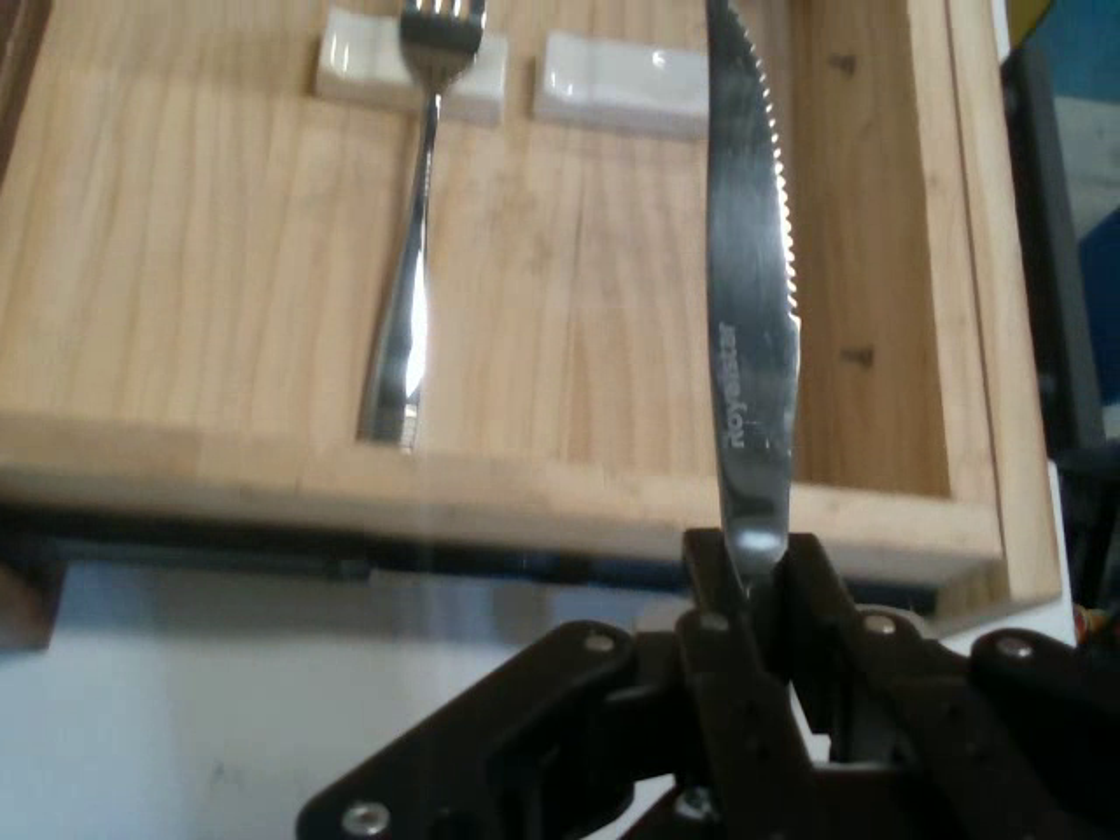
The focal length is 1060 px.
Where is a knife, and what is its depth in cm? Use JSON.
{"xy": [753, 307], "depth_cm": 17.4}
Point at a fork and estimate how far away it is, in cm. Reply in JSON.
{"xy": [441, 30], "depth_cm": 42.2}
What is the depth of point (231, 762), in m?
0.358
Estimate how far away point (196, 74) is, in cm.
42.8
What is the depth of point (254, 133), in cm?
42.3
